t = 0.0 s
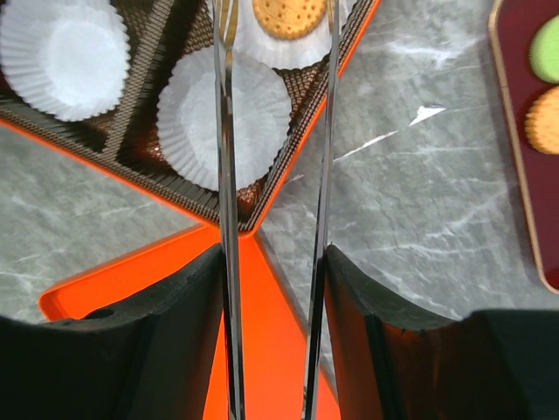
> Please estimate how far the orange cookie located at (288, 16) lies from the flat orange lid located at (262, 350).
approx 27.4 centimetres
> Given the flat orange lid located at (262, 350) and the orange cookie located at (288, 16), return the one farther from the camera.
Farther: the flat orange lid
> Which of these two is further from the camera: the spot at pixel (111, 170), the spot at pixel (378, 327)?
The spot at pixel (111, 170) is the more distant one.
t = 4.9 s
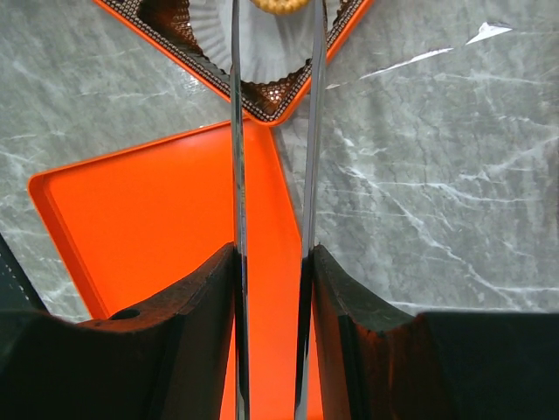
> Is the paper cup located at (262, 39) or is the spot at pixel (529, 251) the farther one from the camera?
The spot at pixel (529, 251) is the more distant one.
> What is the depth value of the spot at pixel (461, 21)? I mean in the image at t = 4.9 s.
Somewhere near 22.1 centimetres.
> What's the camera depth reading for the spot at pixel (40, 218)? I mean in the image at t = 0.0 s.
Roughly 28.5 centimetres.
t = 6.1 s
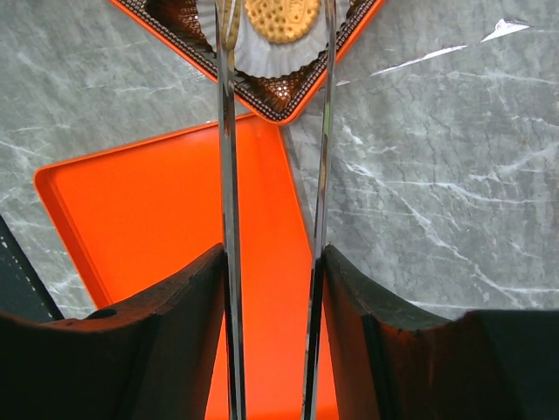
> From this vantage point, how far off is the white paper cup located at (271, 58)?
I'd estimate 22.2 centimetres.
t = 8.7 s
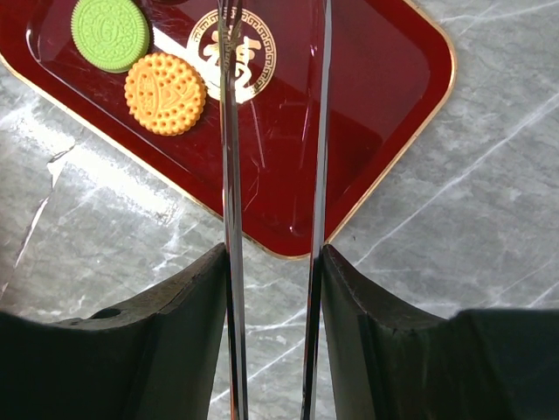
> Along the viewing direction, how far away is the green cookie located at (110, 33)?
20.1 centimetres.
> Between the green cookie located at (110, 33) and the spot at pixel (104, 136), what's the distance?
~6.1 centimetres
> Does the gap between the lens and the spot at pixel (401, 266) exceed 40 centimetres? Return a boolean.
false
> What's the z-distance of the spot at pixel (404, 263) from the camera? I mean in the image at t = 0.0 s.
The spot at pixel (404, 263) sits about 28.8 centimetres away.
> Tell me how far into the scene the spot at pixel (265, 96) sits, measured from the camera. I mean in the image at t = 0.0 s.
Looks like 23.6 centimetres.
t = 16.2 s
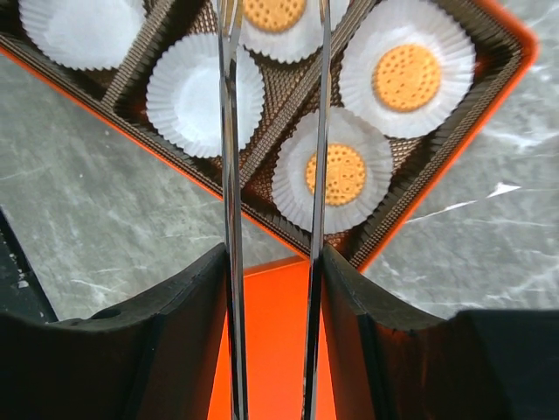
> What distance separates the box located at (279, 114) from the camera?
It's roughly 23.1 centimetres from the lens.
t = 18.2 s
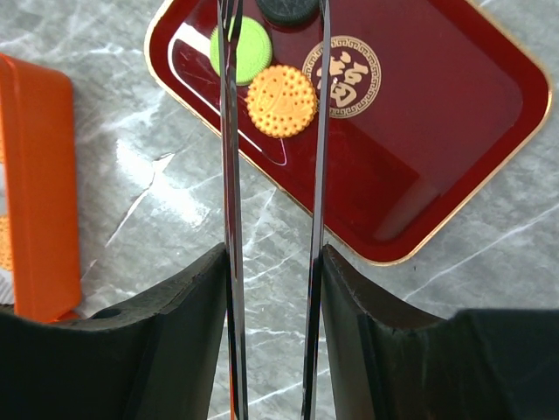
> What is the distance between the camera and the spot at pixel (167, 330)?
Roughly 7.3 centimetres.
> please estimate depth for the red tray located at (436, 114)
I'd say 23.8 centimetres.
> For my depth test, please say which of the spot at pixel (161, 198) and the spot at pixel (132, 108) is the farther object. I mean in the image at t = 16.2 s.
The spot at pixel (161, 198) is more distant.
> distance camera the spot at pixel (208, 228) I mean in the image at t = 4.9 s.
About 28.3 centimetres from the camera.
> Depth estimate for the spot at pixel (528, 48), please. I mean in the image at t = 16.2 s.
21.0 centimetres.
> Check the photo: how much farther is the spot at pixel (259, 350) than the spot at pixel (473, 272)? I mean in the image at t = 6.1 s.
4.7 centimetres, approximately.
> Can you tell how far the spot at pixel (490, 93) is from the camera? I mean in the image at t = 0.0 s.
About 24.5 centimetres.
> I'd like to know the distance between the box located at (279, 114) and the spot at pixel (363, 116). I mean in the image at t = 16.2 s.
They're about 6.9 centimetres apart.
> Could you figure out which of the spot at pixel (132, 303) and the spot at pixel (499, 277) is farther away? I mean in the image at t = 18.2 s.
It's the spot at pixel (499, 277).
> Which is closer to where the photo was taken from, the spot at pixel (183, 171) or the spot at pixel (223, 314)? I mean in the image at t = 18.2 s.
It looks like the spot at pixel (223, 314) is nearer.
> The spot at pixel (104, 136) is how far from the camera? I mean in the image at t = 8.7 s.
Approximately 20.0 centimetres.
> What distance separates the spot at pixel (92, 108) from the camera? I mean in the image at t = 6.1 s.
The spot at pixel (92, 108) sits about 25.8 centimetres away.
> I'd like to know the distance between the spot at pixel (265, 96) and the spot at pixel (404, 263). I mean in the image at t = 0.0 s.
I'd say 17.6 centimetres.
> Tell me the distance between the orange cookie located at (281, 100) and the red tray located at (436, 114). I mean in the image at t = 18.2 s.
I'd say 10.8 centimetres.
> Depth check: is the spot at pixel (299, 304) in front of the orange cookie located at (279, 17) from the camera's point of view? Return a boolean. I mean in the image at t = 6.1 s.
false
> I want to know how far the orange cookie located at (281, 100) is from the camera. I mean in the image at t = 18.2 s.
Looks like 23.5 centimetres.
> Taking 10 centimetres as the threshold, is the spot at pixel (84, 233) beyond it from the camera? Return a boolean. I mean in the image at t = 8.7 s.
true
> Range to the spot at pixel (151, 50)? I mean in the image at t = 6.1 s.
I'd estimate 23.9 centimetres.
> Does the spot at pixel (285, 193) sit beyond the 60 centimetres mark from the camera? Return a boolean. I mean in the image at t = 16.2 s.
false
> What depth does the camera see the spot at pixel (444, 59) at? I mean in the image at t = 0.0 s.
24.0 centimetres or so.
